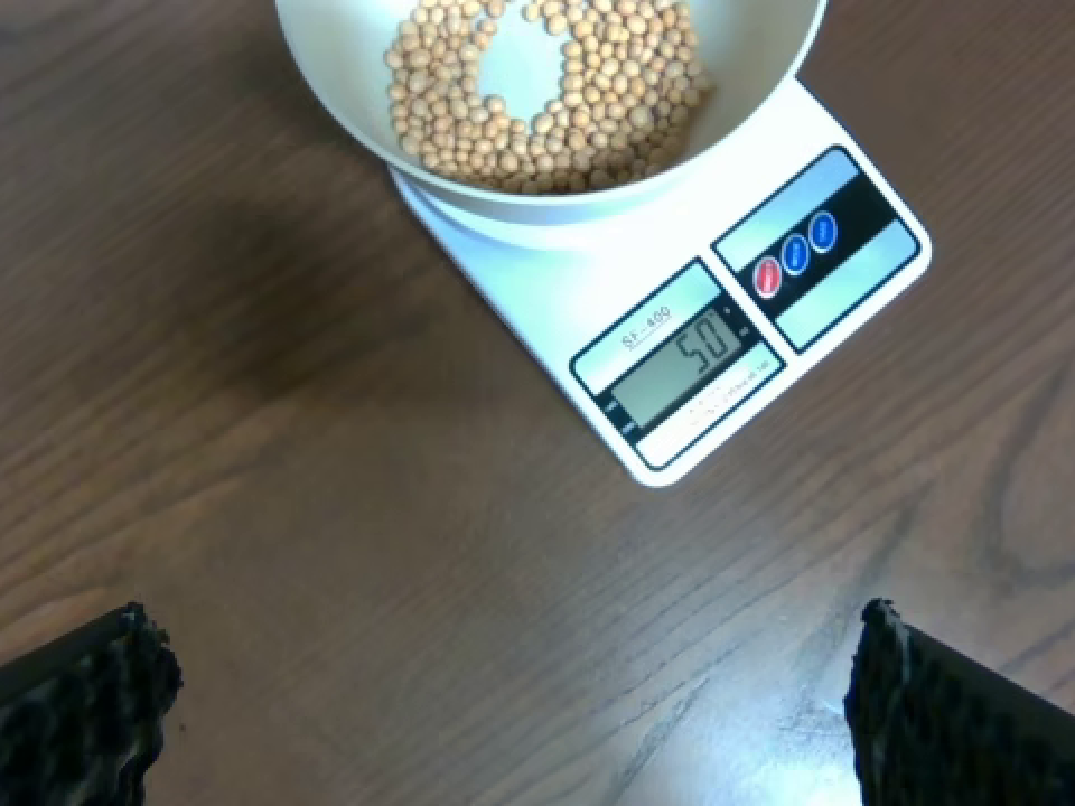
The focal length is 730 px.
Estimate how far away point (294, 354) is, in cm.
30.9
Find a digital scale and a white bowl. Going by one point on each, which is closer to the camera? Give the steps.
Digital scale: pixel (677, 303), depth ~ 28.6 cm
White bowl: pixel (767, 34), depth ~ 23.5 cm
Depths: 23.5 < 28.6
Answer: white bowl
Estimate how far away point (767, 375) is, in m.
0.29
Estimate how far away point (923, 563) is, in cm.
29.2
